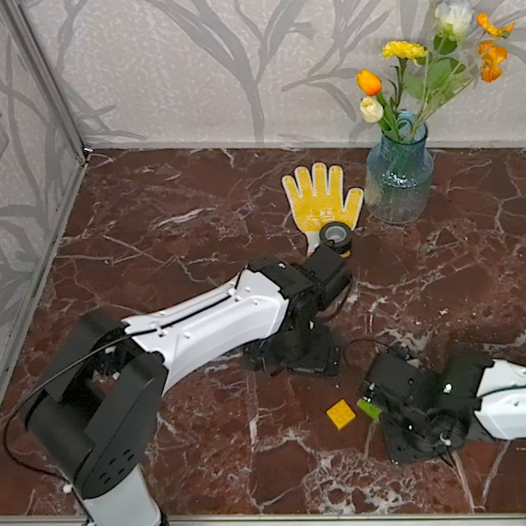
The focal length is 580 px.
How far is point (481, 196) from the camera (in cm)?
115.6
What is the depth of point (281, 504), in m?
0.80
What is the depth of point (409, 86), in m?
0.98
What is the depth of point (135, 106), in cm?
119.2
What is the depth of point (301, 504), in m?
0.80
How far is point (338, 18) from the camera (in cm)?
104.8
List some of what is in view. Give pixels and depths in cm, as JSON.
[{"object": "blue glass vase", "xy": [398, 172], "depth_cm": 104.0}, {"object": "artificial flower bouquet", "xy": [424, 82], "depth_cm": 96.8}]
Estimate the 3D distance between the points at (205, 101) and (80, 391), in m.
0.79
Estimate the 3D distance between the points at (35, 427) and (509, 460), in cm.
64.6
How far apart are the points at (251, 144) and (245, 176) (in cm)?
10.7
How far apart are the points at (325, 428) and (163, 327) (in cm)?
44.8
